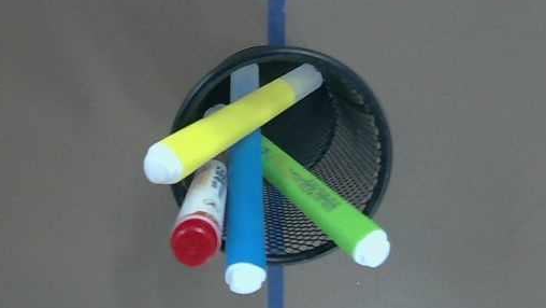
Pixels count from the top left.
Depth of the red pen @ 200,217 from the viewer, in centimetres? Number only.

15.7

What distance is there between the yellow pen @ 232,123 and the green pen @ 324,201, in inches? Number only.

1.9

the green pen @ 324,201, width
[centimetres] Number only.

1.5

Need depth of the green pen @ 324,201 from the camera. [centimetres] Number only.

20.2

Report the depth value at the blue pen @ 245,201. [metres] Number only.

0.200

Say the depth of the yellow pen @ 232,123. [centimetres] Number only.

20.4

